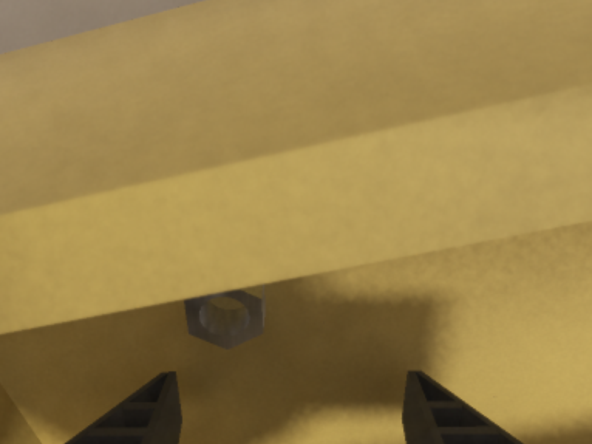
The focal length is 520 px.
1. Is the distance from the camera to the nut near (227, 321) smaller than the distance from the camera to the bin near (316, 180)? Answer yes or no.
No.
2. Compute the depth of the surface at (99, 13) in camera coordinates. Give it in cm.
~9.0cm.
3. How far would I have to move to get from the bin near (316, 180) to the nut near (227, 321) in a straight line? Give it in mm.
~98mm.
